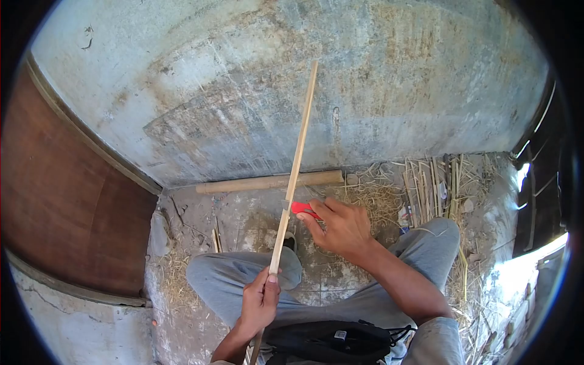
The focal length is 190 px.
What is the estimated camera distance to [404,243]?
1.197 ft

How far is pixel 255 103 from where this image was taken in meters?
0.61

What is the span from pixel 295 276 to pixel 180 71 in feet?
2.85

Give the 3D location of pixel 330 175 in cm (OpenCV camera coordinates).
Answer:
(20.9, -3.4, 87.1)

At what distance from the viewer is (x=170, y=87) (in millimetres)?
511

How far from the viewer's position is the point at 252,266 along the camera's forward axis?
50.9 cm

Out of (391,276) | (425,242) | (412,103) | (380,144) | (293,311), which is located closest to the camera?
(391,276)

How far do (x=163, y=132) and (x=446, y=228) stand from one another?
1.04 meters

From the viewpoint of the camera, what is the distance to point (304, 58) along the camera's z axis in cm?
45.6

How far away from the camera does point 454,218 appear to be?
0.60 m

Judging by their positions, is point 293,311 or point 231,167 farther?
point 231,167

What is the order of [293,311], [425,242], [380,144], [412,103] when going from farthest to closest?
[380,144]
[412,103]
[293,311]
[425,242]

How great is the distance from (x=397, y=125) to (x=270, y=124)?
52.7 centimetres

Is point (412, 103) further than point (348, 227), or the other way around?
point (412, 103)

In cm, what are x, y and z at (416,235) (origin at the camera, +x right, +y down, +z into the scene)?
(29.3, 11.7, 33.4)

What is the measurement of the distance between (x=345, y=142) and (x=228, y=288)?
0.71 m

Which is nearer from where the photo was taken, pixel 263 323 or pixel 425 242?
pixel 263 323

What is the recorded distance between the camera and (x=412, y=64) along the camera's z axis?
16.06 inches

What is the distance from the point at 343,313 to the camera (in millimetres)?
327

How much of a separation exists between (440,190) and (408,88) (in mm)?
542

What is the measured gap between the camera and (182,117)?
64.4cm

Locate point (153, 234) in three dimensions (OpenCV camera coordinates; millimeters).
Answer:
(-858, 337, 970)

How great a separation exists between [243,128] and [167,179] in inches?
29.10
